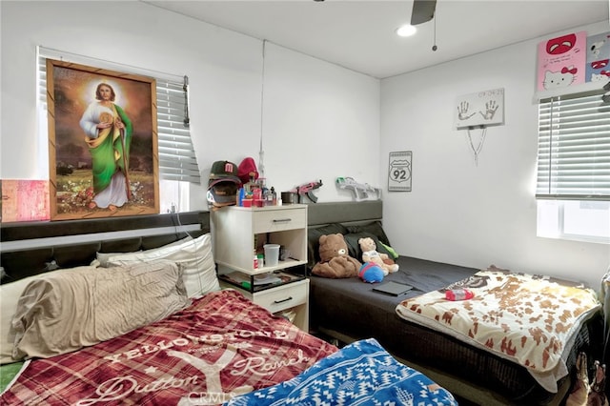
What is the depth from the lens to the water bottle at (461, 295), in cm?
226.4
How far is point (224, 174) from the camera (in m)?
2.469
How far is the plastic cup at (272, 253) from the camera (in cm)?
247.5
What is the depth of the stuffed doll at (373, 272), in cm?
271.1
